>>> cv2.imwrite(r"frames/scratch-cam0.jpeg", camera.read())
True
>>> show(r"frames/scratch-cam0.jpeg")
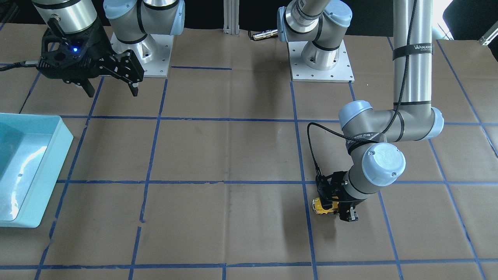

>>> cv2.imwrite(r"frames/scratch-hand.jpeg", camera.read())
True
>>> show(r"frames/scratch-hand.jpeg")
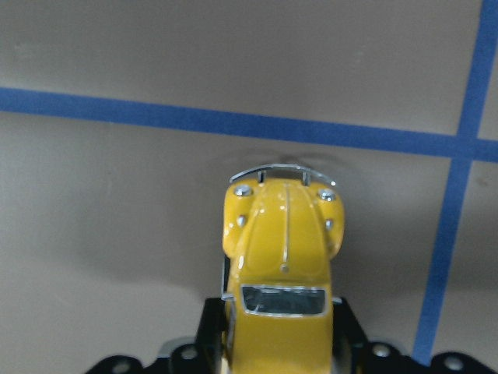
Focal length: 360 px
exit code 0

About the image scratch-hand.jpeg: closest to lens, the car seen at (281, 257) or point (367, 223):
the car seen at (281, 257)
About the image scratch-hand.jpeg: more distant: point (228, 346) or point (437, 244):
point (437, 244)
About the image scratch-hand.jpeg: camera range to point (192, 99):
0.16 m
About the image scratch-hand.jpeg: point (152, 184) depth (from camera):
0.16 m
